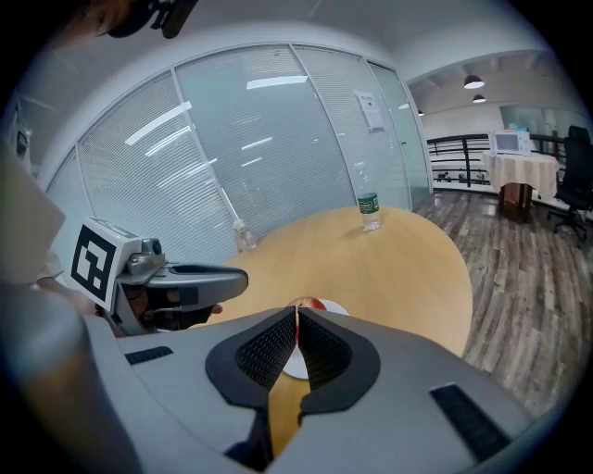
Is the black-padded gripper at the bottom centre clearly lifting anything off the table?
No, it isn't clearly lifting anything; its jaws are in front of a white round item and a reddish object on the table.
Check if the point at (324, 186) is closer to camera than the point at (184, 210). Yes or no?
no
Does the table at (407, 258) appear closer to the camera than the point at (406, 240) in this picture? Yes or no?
yes
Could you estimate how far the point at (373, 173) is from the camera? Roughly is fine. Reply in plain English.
The z-distance from the camera to the point at (373, 173) is 52 inches.
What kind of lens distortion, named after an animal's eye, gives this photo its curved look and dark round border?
Fisheye
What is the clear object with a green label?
It is a plastic bottle.
